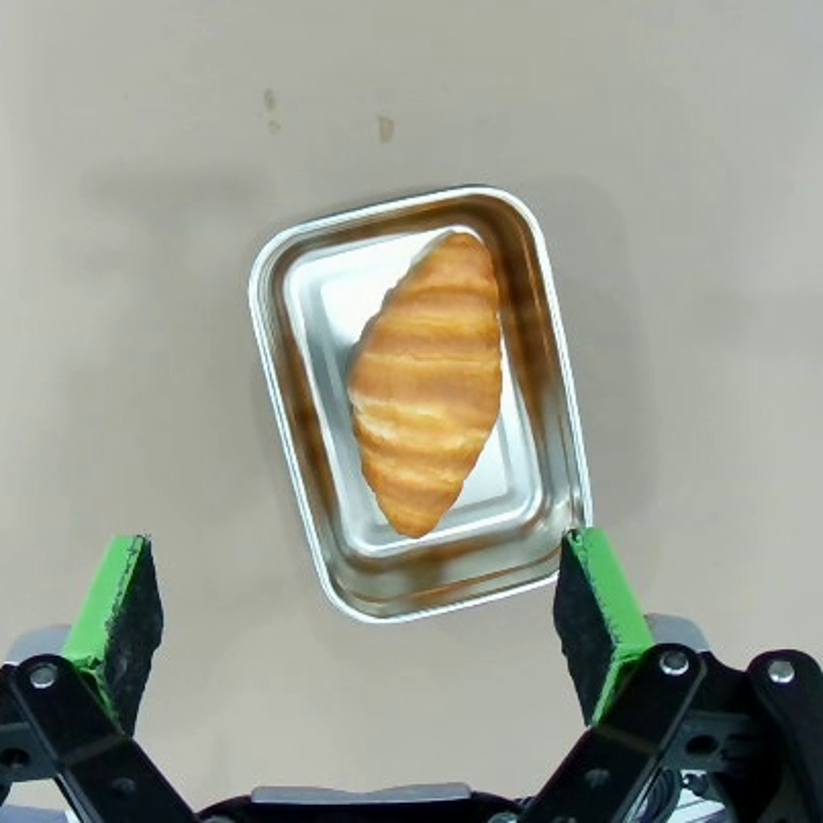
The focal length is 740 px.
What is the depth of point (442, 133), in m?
0.347
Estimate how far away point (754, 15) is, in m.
0.335
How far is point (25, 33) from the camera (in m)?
0.339
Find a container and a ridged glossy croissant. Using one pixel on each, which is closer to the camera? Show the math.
Container: pixel (325, 272), depth ~ 35.6 cm
Ridged glossy croissant: pixel (425, 368), depth ~ 32.0 cm
Compare the depths: 32.0 < 35.6
Answer: ridged glossy croissant
